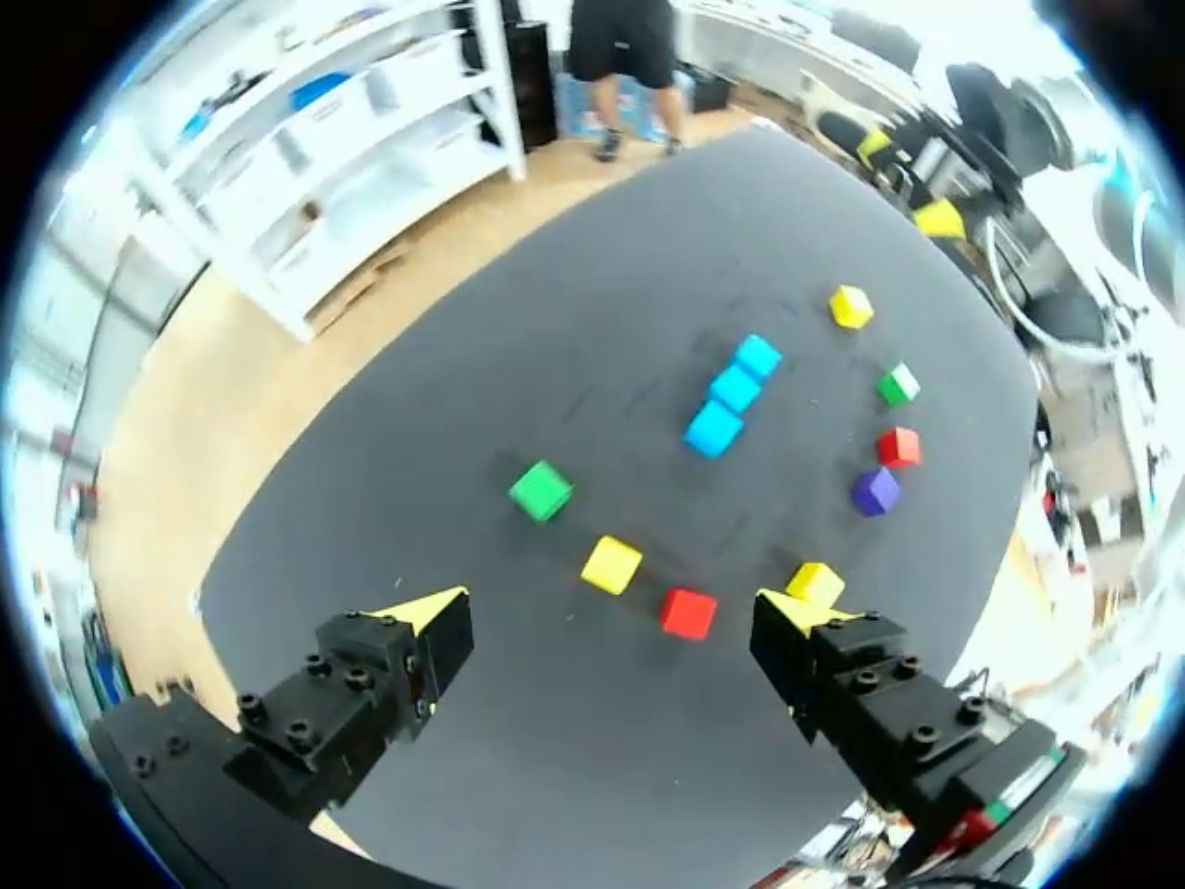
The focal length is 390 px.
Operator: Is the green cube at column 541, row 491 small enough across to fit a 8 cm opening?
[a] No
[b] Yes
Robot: [b]
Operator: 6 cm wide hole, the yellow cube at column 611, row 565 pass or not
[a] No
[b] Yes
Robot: [b]
